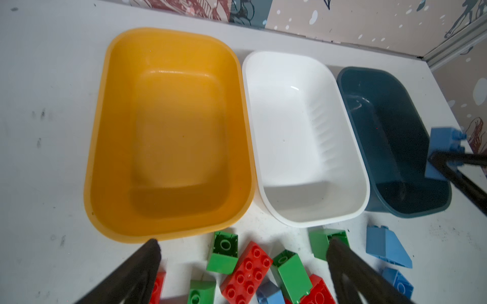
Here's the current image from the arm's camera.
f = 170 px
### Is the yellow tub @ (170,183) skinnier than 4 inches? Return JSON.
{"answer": false}

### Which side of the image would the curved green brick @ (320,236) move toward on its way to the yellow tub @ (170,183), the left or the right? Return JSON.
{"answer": "left"}

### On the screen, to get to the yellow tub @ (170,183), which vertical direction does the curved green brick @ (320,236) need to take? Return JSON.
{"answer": "up"}

